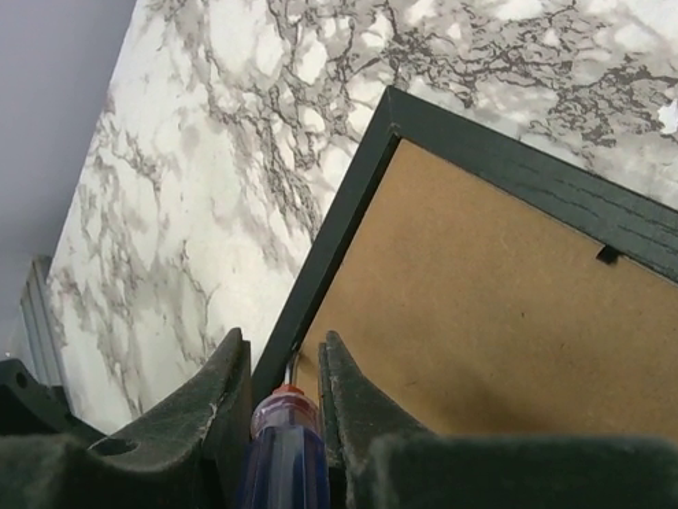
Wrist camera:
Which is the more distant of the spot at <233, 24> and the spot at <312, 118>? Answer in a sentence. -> The spot at <233, 24> is further.
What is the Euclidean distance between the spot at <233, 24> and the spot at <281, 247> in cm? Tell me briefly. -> About 16.3 cm apart.
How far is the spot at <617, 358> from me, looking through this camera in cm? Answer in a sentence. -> The depth is 14.2 cm.
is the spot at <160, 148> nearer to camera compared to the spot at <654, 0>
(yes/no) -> No
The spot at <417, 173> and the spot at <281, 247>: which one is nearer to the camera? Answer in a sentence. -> The nearer one is the spot at <417, 173>.
